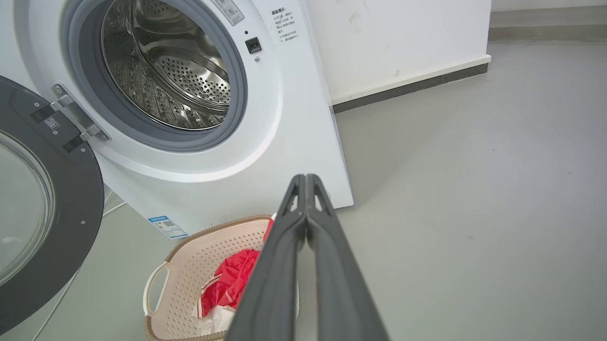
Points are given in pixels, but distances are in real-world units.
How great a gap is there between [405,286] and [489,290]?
157 mm

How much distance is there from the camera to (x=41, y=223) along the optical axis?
1.364 feet

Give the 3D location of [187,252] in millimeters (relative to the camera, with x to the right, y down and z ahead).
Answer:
(-287, 209, 584)

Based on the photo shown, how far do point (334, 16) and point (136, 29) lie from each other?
0.665 metres

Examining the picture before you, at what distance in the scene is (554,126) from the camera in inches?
26.52

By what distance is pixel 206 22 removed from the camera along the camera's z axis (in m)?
0.384

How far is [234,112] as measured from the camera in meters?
0.488

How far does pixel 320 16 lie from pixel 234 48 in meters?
0.607

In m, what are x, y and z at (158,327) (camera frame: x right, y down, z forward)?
(-0.282, 0.314, 0.449)

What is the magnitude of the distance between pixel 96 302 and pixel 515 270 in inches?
45.24

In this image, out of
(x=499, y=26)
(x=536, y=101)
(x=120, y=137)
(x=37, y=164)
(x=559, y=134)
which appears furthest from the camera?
(x=499, y=26)

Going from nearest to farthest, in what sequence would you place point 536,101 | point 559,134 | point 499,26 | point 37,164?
point 37,164 → point 559,134 → point 536,101 → point 499,26

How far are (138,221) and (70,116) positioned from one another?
64.0 cm

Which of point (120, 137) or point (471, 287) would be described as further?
point (120, 137)

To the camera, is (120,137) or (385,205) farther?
(385,205)

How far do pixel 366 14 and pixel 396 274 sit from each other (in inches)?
34.68

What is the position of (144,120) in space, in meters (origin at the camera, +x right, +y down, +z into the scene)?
(-0.380, -0.118, 0.562)

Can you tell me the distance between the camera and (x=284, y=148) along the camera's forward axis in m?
0.525

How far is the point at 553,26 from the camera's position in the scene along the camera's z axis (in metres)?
1.013

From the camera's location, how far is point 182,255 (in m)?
0.576

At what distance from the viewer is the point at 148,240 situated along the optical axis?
34.33 inches

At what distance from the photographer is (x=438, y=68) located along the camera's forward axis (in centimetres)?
97.7

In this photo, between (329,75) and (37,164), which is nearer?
(37,164)
